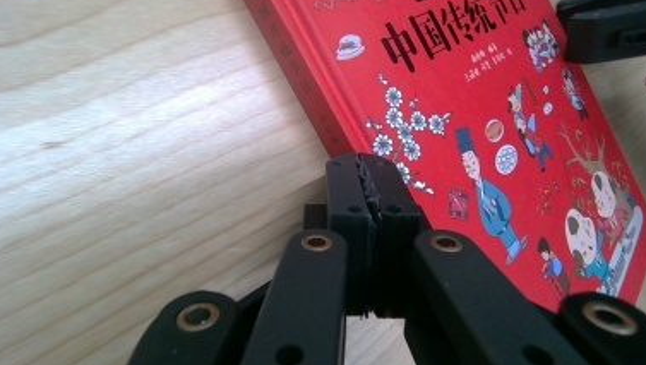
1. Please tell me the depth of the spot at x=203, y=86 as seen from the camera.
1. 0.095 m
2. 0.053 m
1
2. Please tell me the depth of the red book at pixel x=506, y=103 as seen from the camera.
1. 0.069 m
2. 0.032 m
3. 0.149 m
3
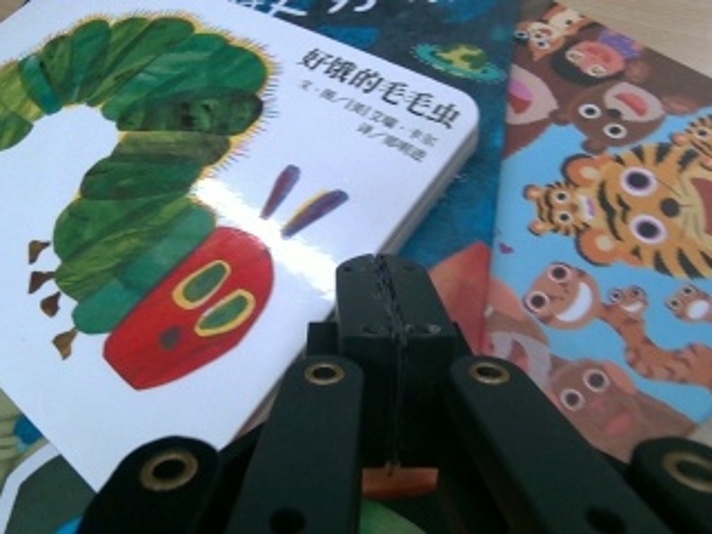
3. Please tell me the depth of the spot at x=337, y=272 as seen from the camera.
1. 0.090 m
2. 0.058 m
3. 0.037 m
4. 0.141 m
1
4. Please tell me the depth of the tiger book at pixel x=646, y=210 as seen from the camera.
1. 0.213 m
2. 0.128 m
2
